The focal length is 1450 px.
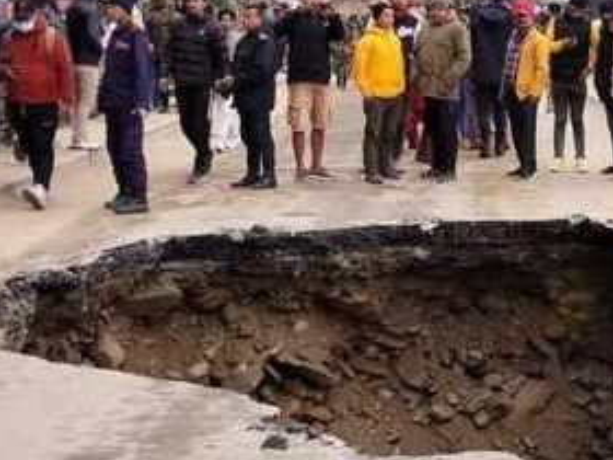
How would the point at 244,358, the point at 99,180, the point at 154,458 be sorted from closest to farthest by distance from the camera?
the point at 154,458
the point at 244,358
the point at 99,180

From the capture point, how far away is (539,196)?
10.9m

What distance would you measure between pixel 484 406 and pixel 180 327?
84.4 inches

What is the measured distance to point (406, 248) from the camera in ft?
31.8

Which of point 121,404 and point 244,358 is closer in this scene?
point 121,404

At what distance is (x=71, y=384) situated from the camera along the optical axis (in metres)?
6.52

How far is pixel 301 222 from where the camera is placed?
990cm

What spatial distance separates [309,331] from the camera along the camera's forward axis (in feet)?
31.8

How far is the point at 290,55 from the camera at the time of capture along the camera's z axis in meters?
11.7

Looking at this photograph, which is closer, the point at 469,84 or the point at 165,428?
the point at 165,428

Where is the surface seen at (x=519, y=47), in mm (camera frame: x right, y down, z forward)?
(1783, -1534, 12071)

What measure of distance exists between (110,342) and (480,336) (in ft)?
8.70

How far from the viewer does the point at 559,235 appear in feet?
31.9

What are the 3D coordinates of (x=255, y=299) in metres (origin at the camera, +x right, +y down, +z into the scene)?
(-0.33, 0.45, 9.65)

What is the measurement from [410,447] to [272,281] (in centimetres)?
141

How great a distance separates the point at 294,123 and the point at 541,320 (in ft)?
9.93

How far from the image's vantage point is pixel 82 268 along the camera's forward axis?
8593 mm

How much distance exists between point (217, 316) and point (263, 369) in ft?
1.47

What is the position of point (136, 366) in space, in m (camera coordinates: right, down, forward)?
(-0.99, 0.81, 8.92)

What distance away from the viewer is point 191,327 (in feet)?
30.9

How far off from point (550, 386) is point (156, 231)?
2.90 metres

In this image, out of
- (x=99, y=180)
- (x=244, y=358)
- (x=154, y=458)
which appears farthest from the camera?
(x=99, y=180)
